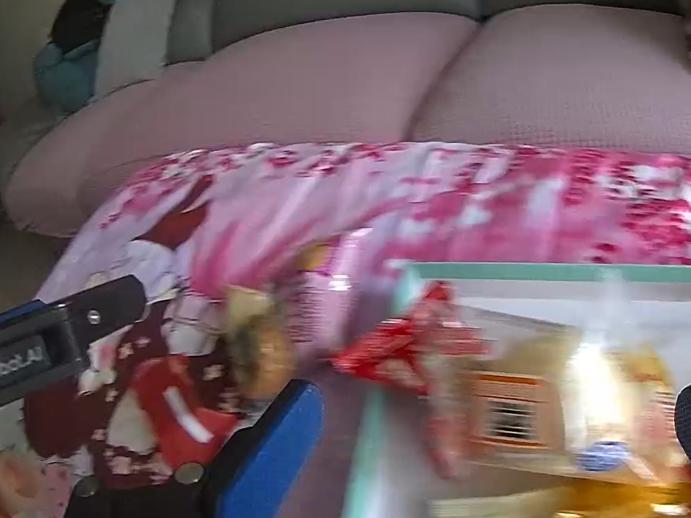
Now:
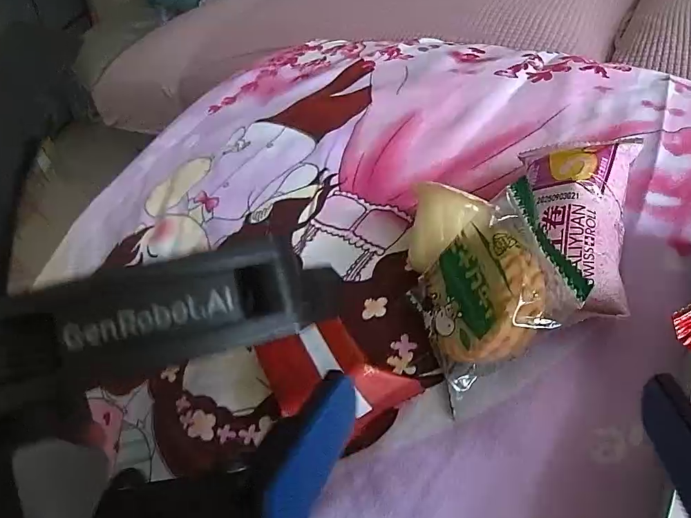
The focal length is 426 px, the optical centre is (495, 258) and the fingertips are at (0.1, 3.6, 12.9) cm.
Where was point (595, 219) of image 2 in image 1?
[320, 295]
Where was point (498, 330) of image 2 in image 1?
[260, 377]
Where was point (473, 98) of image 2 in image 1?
[276, 201]
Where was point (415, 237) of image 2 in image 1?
[226, 322]
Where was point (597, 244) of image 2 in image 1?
[319, 312]
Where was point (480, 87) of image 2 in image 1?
[282, 190]
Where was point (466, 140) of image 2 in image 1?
[270, 239]
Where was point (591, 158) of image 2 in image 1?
[323, 249]
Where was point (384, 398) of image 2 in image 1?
[220, 429]
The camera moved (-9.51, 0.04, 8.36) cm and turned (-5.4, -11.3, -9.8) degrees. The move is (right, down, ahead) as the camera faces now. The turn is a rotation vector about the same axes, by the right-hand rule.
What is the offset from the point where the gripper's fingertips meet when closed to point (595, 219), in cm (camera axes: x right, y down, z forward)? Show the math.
Match in image 1: (320, 295)
Lens distortion: too large to triangulate
Estimated depth ≈ 16.8 cm
Right of the camera = (x - centre x) · depth / focal length = (595 - 495) · 16.8 / 426 = 3.9 cm
Down from the camera = (y - centre y) · depth / focal length = (219 - 258) · 16.8 / 426 = -1.5 cm
From the fingertips = (right, down, depth) - fingertips = (3.9, -1.5, 16.8) - (0.1, 3.6, 12.9) = (3.8, -5.1, 3.9) cm
Between the fingers? no
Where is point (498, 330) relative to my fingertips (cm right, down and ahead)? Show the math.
Match in image 1: (260, 377)
Lens distortion: too large to triangulate
Estimated depth ≈ 14.3 cm
Right of the camera = (x - centre x) · depth / focal length = (498 - 495) · 14.3 / 426 = 0.1 cm
Down from the camera = (y - centre y) · depth / focal length = (330 - 258) · 14.3 / 426 = 2.4 cm
From the fingertips = (right, down, depth) - fingertips = (0.1, 2.4, 14.3) - (0.1, 3.6, 12.9) = (0.0, -1.2, 1.4) cm
Between the fingers? no
